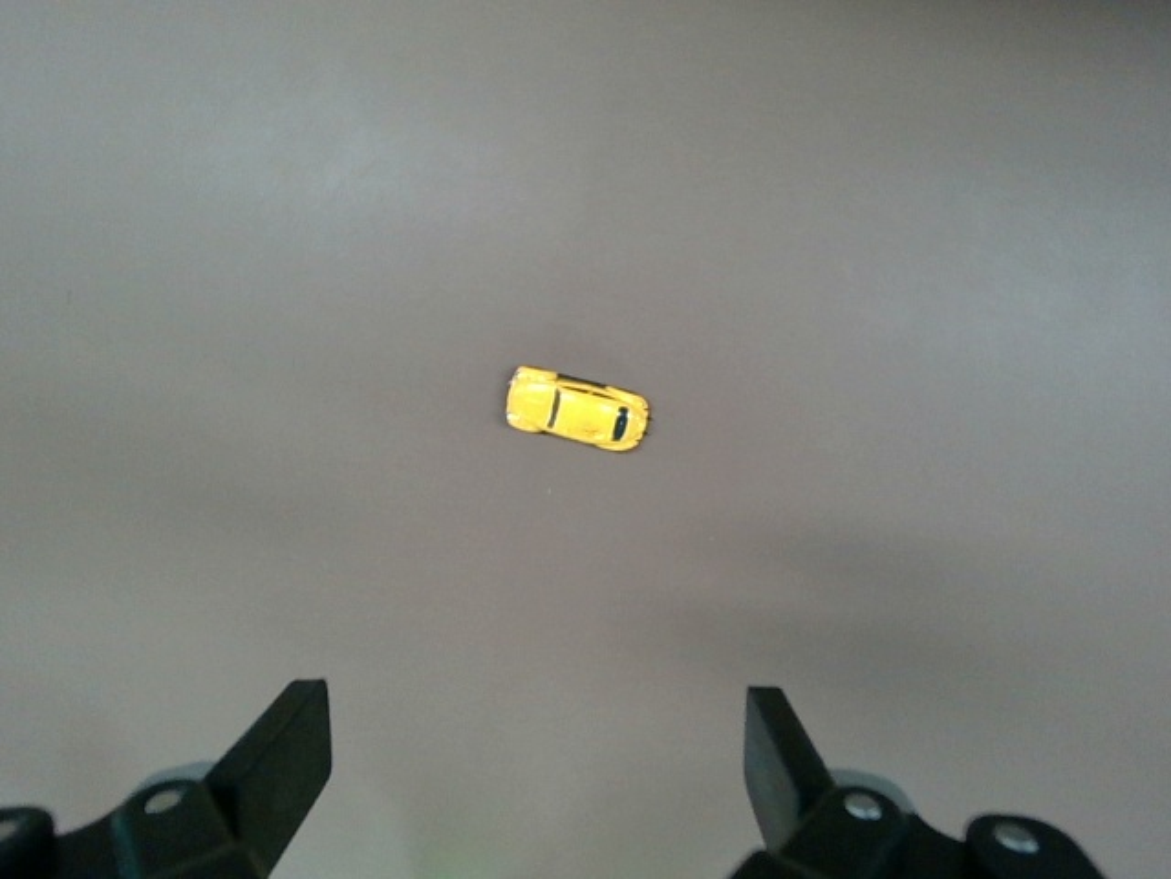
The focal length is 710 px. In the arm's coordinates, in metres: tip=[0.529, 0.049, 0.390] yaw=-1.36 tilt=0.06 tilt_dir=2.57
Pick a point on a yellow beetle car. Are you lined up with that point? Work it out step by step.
Yellow beetle car: pixel (604, 416)
Going straight down, the gripper lands at: (591, 444)
Gap right in the picture ≈ 0.010 m
Gap up in the picture ≈ 0.021 m
Picture right, in the arm's axes = (cos(yaw), sin(yaw)) = (cos(-1.36), sin(-1.36)) = (0.209, -0.978)
Picture up, in the arm's axes = (-sin(yaw), cos(yaw)) = (0.978, 0.209)
Move = gap right × picture right + gap up × picture up = 0.010 × (0.209, -0.978) + 0.021 × (0.978, 0.209) = (0.023, -0.005) m
New position = tip + move = (0.529, 0.049) + (0.023, -0.005) = (0.552, 0.044) m
Length of the move = √(0.023² + (-0.005)²) = 0.024 m
Lined up (within 0.02 m)? 0.024 ≥ 0.02, so no
